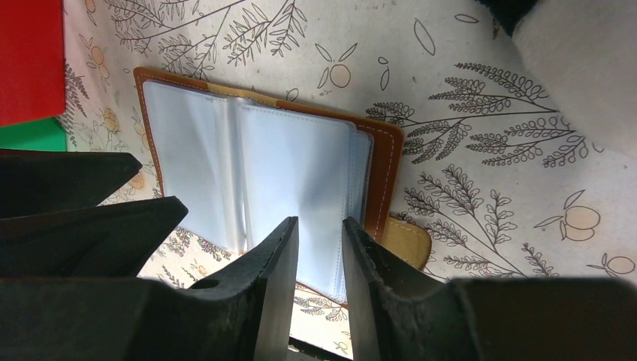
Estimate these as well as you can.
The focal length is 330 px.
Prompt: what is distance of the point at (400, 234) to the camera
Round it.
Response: 0.14 meters.

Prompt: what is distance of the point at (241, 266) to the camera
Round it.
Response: 0.09 meters.

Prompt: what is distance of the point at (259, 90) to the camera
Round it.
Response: 0.15 meters.

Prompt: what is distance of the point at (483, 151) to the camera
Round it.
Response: 0.11 meters.

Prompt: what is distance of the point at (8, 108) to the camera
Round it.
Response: 0.22 meters.

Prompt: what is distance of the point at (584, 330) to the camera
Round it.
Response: 0.03 meters.

